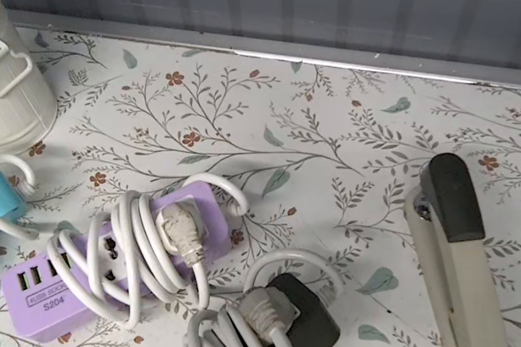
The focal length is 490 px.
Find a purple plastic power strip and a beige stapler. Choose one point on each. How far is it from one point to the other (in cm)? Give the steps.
Purple plastic power strip: pixel (49, 314), depth ≈ 32.8 cm
Beige stapler: pixel (440, 205), depth ≈ 33.3 cm
Offset across the image ≈ 27.4 cm
Depth offset = 33.3 - 32.8 = 0.5 cm
Total distance = √(offset across the image² + depth offset²) = √(27.4² + 0.5²) = 27.4 cm
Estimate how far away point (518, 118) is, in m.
0.428
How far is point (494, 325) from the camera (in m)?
0.309
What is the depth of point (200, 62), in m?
0.492
